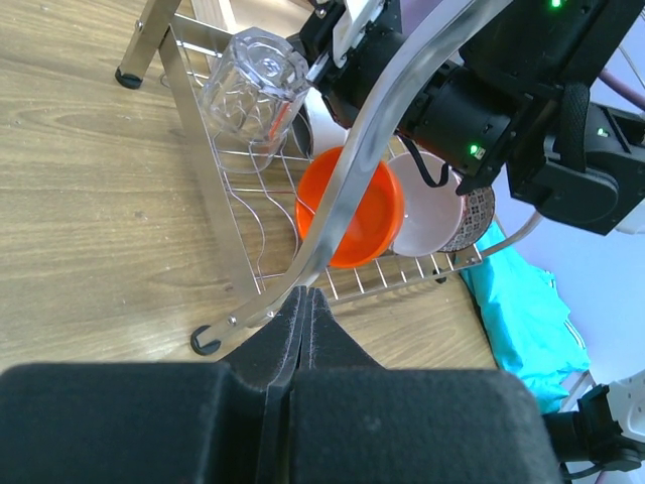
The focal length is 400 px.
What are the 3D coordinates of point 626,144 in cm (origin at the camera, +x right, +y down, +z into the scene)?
(18.1, -6.1, 23.4)

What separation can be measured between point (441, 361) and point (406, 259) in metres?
0.142

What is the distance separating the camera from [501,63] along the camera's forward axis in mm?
214

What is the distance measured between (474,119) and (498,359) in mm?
462

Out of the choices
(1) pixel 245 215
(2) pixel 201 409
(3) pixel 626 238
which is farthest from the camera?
(3) pixel 626 238

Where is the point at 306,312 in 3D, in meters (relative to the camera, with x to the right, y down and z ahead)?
(-0.005, 0.019, 0.116)

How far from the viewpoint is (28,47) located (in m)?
0.326

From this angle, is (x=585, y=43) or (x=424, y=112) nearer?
(x=585, y=43)

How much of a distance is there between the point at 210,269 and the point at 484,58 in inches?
10.35

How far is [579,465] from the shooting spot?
1.781ft

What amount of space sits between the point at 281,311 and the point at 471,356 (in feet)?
1.685

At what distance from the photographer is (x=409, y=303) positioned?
1.706ft

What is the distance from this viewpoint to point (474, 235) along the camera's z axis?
46.0 centimetres

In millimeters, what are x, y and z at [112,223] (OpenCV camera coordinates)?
(-169, -19, 310)

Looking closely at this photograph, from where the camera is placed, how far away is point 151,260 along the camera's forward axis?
1.045ft

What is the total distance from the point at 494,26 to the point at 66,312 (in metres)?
0.316

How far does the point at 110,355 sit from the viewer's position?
0.271 metres

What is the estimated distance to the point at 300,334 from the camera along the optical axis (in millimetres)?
98

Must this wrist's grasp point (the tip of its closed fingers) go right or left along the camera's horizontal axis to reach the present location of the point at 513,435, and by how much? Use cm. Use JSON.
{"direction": "right", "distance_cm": 2.1}

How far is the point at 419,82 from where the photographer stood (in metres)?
0.172

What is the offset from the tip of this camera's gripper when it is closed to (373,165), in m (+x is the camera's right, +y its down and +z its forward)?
(0.030, -0.059, 0.047)

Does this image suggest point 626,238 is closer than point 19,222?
No

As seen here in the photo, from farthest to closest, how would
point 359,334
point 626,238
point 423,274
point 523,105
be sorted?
point 626,238 > point 423,274 > point 359,334 > point 523,105

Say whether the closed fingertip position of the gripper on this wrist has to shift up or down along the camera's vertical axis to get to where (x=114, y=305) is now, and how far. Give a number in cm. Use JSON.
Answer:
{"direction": "down", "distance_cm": 2.4}

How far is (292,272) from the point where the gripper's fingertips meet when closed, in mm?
77

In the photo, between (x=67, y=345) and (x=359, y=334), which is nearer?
(x=67, y=345)

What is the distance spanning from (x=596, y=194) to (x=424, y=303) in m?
0.328
